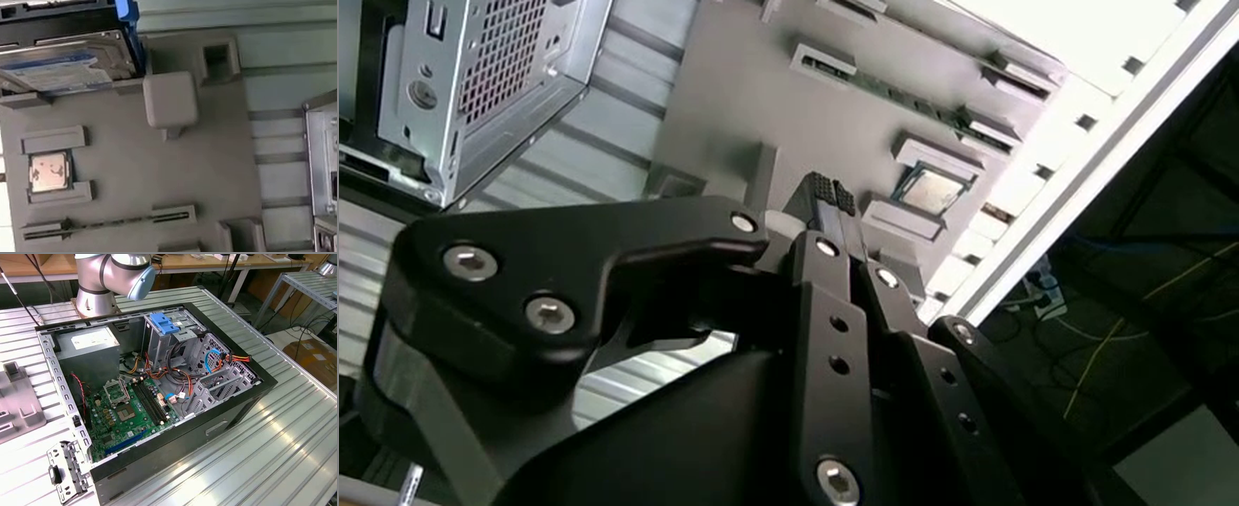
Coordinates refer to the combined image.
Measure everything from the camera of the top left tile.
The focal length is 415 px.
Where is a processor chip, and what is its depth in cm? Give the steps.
Position in the image: (47, 173)
Opposite edges: (30, 175), (69, 169)
Size in the image = √((69 − 30)² + (175 − 169)²) = 39 px
Real size ≈ 3.4 cm
Distance from the camera = focal length × real size / size in the image = 415 × 3.4 / 39 = 36.2 cm
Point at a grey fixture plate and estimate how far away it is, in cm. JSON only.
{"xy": [123, 162], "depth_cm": 36.3}
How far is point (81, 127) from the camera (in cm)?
35.2
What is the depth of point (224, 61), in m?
0.355
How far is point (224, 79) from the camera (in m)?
0.358
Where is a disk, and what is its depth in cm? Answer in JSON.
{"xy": [45, 58], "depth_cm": 24.5}
